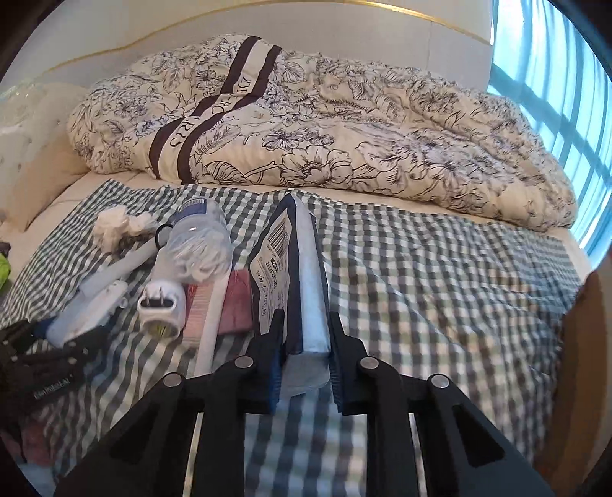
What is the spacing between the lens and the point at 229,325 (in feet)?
0.61

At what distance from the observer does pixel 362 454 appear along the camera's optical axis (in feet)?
0.38

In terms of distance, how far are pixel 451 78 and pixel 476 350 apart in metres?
0.79

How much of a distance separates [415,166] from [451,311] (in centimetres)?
22.6

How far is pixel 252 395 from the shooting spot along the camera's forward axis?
0.06m

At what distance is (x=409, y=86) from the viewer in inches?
18.93

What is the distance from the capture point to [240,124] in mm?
410

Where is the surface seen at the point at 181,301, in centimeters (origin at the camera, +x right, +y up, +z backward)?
(-10.6, -3.8, -17.8)

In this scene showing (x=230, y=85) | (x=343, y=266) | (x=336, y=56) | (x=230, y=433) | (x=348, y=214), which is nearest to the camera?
(x=230, y=433)

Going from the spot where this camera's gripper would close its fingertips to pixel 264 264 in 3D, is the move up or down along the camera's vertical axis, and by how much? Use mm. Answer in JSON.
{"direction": "up", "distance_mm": 31}

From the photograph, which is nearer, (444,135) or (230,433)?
(230,433)

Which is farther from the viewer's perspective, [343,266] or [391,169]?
[391,169]

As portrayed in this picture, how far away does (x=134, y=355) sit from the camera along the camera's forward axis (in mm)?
152

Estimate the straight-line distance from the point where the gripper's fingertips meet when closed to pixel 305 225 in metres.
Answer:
0.06

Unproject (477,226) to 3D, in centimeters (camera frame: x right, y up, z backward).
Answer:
(26.6, 4.7, -29.7)

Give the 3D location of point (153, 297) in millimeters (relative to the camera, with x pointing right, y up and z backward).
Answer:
(-123, -33, -160)

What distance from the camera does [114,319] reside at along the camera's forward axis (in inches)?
7.03

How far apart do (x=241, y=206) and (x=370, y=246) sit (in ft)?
0.60

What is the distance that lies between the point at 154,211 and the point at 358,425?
0.38 meters

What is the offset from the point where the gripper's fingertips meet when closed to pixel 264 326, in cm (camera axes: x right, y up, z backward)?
(-2.6, -0.6, -1.0)

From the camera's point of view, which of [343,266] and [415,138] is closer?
[343,266]

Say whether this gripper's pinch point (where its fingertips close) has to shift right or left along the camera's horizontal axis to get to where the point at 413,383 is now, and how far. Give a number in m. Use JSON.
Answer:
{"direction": "right", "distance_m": 0.034}

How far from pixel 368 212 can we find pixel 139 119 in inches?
26.68

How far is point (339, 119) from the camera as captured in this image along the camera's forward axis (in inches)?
16.82

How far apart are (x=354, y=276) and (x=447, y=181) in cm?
23.5

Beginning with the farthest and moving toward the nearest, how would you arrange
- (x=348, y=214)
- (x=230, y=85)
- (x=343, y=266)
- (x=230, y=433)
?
(x=230, y=85)
(x=348, y=214)
(x=343, y=266)
(x=230, y=433)

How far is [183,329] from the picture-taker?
0.18 meters
